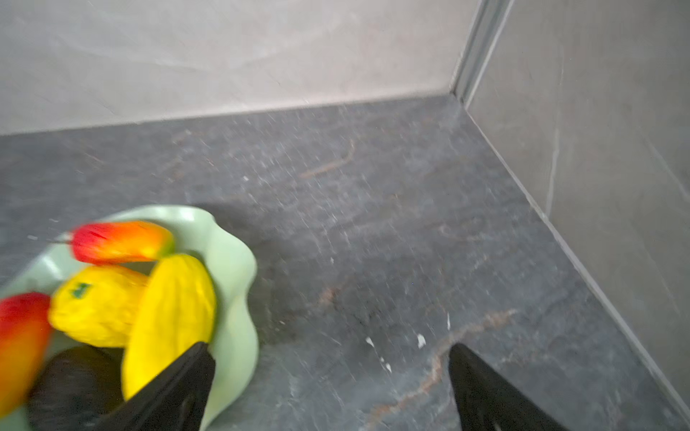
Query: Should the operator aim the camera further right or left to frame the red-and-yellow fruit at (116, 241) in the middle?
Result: Left.
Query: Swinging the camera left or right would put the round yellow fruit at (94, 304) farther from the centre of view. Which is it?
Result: Right.
